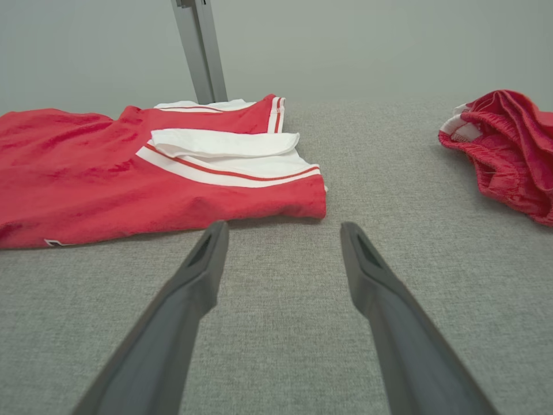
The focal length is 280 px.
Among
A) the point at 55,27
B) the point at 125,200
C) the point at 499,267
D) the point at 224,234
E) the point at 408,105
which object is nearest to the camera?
the point at 224,234

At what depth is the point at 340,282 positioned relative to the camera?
17.2 centimetres

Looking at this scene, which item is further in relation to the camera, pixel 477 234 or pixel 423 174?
pixel 423 174

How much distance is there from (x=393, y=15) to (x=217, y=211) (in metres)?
0.614

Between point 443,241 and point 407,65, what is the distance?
23.18 inches

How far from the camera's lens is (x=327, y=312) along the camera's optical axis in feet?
0.523

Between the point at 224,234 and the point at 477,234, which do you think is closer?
the point at 224,234

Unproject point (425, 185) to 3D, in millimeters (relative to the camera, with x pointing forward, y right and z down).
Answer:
(231, 121, -18)

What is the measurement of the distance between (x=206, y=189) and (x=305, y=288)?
100 mm

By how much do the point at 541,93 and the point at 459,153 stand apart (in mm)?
651

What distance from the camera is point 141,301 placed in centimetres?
17.1

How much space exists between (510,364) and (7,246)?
0.326 metres

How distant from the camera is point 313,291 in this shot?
6.62 inches

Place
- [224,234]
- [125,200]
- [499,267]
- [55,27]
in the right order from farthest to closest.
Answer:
1. [55,27]
2. [125,200]
3. [499,267]
4. [224,234]

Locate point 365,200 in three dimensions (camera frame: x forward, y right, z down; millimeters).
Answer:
(221, 69, -5)

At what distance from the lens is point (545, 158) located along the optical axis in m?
0.182

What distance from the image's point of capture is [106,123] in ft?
1.126

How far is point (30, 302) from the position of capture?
175 millimetres

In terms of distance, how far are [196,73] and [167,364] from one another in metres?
0.713

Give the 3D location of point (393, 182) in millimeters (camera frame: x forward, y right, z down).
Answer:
(236, 97, -21)

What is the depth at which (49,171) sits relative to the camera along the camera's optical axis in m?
0.234

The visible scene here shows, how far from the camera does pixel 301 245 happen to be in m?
0.193

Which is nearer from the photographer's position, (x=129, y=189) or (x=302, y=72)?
(x=129, y=189)
